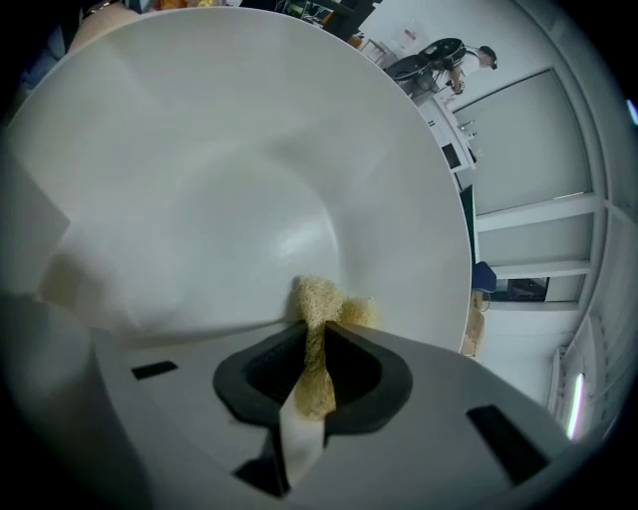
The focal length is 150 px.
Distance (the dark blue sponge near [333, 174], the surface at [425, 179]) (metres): no dark blue sponge in this image
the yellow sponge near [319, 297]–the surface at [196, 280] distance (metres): 0.084
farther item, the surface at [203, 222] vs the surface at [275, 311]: surface at [275, 311]
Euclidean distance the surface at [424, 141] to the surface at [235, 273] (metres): 0.172
